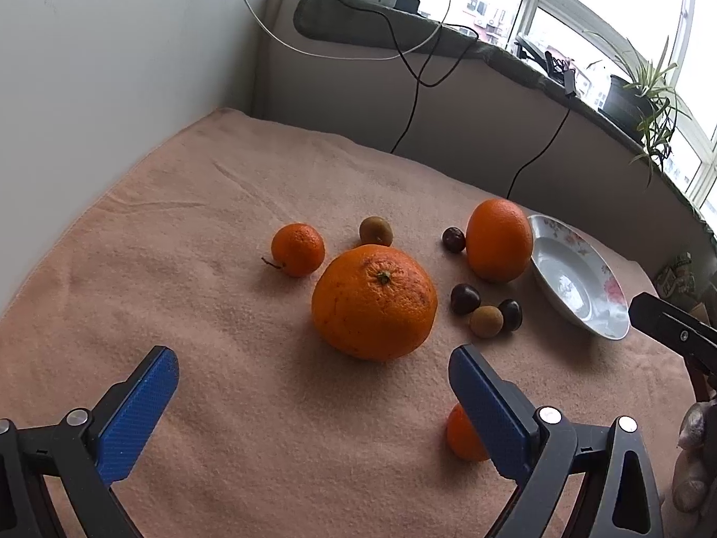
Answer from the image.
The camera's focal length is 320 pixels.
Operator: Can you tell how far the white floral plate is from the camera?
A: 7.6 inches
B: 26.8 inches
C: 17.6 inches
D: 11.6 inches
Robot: D
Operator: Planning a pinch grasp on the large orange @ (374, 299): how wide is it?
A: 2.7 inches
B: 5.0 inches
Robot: A
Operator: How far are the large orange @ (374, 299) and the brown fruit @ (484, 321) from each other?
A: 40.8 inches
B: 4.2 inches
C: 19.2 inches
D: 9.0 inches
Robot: B
